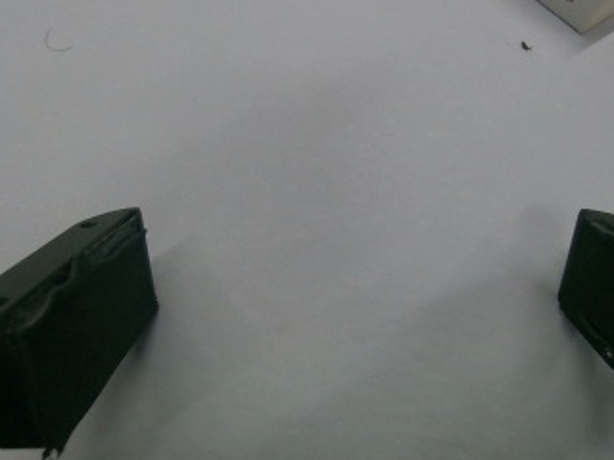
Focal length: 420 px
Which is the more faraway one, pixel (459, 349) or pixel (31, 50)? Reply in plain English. Out of pixel (459, 349) and pixel (31, 50), the one further from the camera is pixel (31, 50).
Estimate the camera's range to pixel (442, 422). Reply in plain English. Pixel (442, 422) is at a depth of 3.3 inches.
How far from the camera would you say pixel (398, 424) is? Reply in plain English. Seen from the camera, pixel (398, 424) lies at a depth of 3.3 inches.
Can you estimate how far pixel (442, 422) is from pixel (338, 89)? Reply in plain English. Going straight from pixel (338, 89) to pixel (442, 422) covers 3.5 inches.
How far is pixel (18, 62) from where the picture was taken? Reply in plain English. The distance between the lens and pixel (18, 62) is 5.0 inches.
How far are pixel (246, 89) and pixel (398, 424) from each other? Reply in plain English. The 3D distance between pixel (246, 89) and pixel (398, 424) comes to 3.7 inches.
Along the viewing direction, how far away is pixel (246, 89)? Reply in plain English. Along the camera's viewing axis, pixel (246, 89) is 4.7 inches out.
